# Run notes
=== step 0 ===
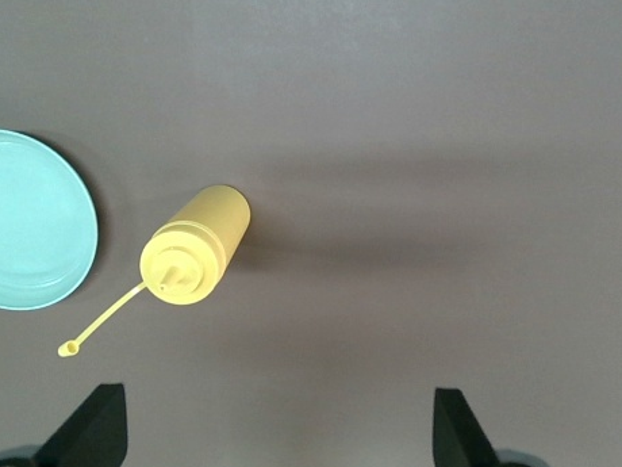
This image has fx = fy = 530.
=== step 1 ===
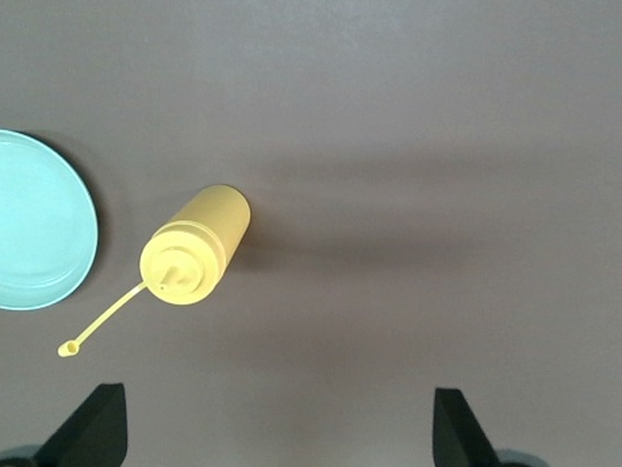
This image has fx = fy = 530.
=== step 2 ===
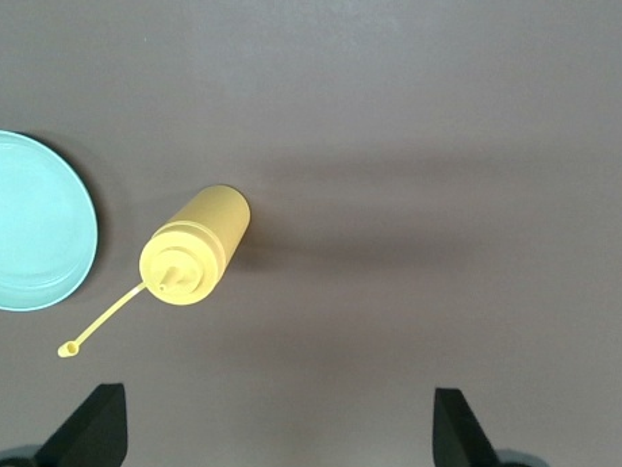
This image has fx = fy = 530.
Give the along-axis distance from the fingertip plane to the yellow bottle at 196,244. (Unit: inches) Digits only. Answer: 9.2
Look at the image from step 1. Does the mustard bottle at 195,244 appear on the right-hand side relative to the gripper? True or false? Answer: False.
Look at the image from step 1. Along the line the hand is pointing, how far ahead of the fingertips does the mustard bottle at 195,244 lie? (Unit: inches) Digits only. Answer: 9.2
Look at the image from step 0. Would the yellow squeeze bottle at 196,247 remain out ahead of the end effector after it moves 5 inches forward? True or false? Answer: True.
